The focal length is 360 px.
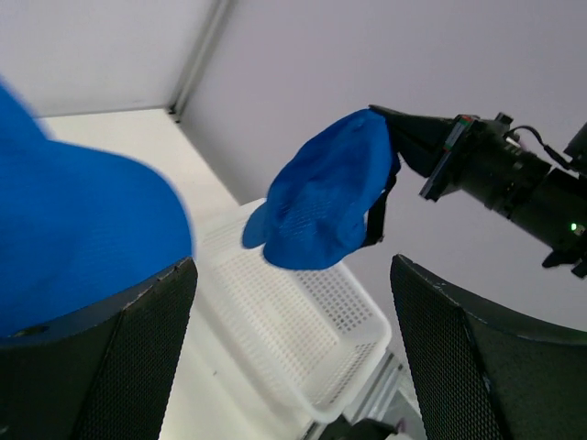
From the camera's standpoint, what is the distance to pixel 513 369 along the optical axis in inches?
2.63

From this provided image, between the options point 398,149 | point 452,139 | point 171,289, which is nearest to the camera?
point 171,289

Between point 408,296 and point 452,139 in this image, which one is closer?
point 408,296

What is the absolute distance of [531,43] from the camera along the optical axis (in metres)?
0.500

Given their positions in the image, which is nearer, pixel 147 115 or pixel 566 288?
pixel 566 288

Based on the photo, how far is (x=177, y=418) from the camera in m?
0.482

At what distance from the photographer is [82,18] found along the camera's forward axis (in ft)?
1.860

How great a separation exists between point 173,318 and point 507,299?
65.3 centimetres

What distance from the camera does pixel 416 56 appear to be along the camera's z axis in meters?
0.581

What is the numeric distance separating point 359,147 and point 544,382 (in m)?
0.276

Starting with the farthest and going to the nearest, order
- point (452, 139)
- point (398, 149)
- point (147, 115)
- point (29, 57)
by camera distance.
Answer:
1. point (147, 115)
2. point (29, 57)
3. point (398, 149)
4. point (452, 139)

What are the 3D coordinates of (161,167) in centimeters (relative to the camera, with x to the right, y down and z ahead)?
(-27.5, -11.3, 72.9)

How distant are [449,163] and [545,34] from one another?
348 mm

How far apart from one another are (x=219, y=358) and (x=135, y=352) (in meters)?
0.509

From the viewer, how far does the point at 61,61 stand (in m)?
0.599

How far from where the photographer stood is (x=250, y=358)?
22.96 inches

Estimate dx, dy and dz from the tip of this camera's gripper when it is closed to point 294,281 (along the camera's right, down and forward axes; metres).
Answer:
(-0.002, 0.104, 0.591)

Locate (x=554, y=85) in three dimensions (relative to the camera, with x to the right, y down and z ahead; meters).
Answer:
(0.364, -0.194, 0.501)

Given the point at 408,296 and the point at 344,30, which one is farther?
the point at 344,30

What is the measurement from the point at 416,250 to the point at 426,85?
295 millimetres

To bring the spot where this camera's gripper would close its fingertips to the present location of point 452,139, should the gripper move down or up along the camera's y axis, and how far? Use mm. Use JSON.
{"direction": "up", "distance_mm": 88}

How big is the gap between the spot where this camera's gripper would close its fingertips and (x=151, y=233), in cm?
11.0

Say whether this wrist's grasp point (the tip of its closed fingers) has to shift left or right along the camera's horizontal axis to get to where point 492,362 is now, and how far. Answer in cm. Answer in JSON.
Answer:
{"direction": "right", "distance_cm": 4.2}

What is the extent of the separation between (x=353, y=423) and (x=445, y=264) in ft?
1.072

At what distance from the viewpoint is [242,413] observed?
0.533 metres

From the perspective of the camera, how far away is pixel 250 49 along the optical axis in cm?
73.7

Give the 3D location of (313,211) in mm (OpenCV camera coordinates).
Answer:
(15, -10, 318)
